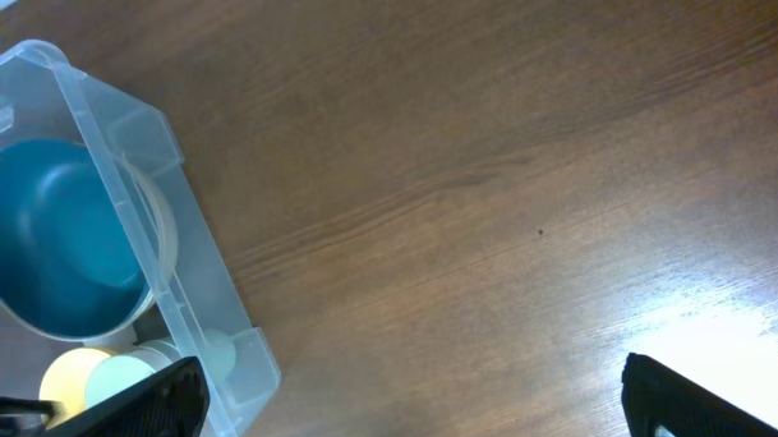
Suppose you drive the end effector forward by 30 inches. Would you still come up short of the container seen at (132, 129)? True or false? false
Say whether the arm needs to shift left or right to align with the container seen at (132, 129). left
